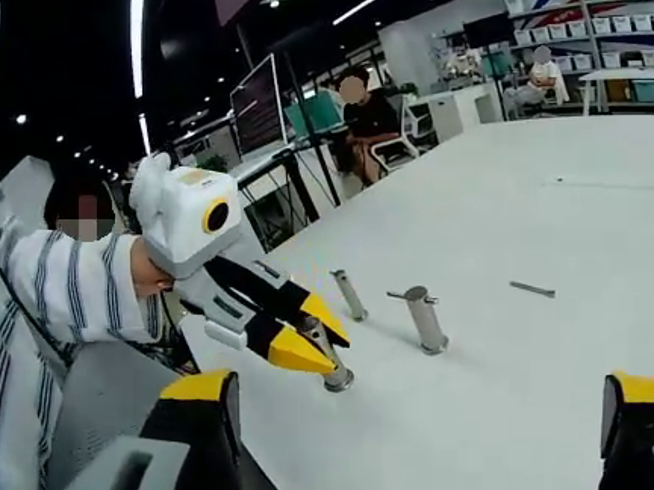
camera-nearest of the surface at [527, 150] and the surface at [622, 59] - the surface at [527, 150]
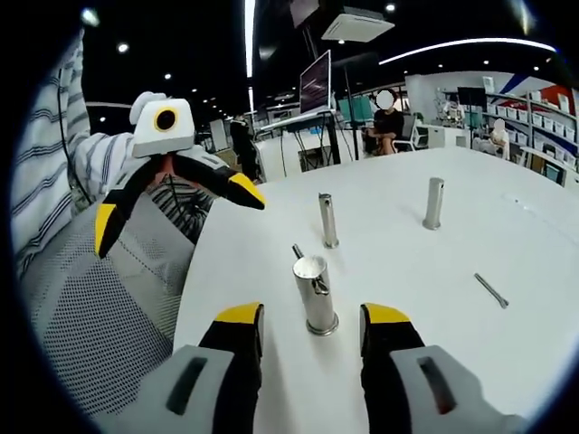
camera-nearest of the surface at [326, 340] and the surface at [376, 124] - the surface at [326, 340]
